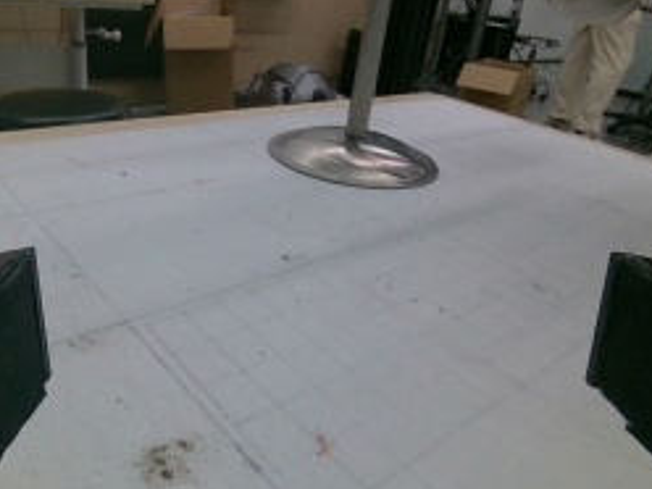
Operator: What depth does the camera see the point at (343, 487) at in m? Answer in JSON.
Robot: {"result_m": 0.195}
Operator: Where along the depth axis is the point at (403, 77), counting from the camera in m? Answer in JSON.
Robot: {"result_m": 2.856}
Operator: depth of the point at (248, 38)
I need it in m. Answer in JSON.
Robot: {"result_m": 2.770}
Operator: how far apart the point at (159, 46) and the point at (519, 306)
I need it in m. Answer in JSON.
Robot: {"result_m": 2.403}
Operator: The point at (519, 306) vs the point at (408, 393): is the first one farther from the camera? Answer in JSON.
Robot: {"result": true}
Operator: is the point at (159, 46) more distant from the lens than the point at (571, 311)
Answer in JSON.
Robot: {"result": true}
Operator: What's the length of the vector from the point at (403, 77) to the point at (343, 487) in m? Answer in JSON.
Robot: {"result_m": 2.834}
